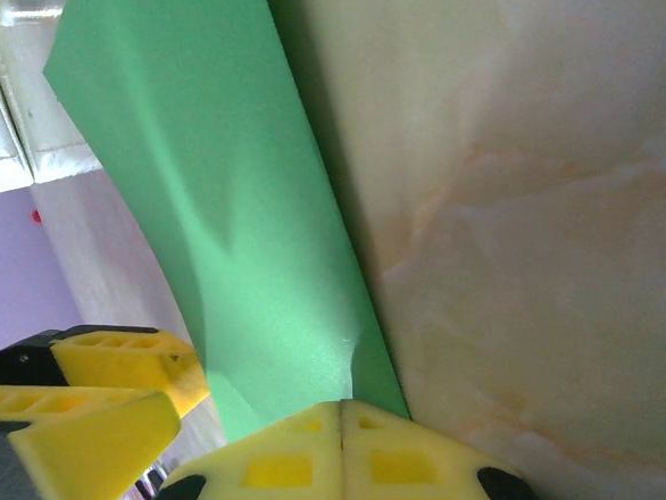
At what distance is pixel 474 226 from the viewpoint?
0.182 ft

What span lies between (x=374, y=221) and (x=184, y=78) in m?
0.05

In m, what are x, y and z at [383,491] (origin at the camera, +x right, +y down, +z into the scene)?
(0.007, 0.033, 0.059)

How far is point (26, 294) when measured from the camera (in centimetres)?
64.0

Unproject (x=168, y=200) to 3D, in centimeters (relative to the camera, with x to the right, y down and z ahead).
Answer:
(-4.6, -1.4, 12.3)

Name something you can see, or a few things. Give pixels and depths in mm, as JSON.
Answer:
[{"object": "paper", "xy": [227, 225], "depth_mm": 103}]

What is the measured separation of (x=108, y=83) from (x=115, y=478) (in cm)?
10.9

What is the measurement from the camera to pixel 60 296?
664 mm

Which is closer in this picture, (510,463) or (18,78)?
(510,463)

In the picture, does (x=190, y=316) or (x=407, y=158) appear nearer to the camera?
(x=407, y=158)

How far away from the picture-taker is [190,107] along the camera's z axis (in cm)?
9.4

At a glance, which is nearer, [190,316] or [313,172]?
[313,172]

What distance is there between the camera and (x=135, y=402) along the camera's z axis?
0.13 meters

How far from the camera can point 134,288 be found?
241 mm

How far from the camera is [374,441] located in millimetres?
73

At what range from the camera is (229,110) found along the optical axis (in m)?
0.09

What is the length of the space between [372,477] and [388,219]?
38 millimetres
